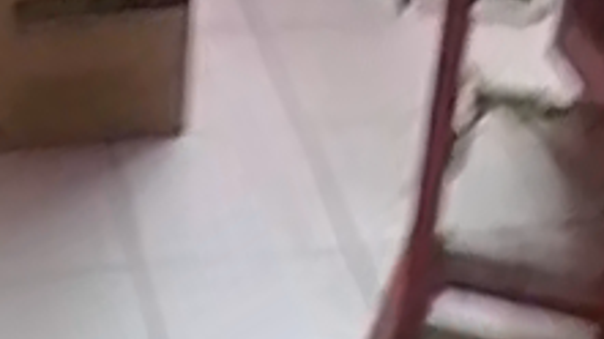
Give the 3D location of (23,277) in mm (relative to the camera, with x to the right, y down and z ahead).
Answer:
(-252, 98, 1378)

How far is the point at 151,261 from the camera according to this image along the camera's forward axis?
140.0cm

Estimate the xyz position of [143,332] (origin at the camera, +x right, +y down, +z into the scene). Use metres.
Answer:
(-0.143, 0.147, 1.387)

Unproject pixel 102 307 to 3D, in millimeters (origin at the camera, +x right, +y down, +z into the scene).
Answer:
(-180, 125, 1383)

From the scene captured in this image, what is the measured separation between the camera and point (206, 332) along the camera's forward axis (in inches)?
55.13

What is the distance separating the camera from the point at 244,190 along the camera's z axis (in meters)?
1.439

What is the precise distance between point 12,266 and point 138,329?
130mm

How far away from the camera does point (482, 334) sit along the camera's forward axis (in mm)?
1331

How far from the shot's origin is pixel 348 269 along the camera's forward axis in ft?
4.741

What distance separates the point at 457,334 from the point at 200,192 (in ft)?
0.934

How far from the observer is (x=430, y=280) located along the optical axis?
52.28 inches

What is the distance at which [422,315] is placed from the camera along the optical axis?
1.326m

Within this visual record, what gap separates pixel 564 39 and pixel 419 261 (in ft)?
1.698

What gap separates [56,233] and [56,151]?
164 millimetres

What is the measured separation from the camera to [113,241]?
141.6 cm

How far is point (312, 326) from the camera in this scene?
143.9 centimetres
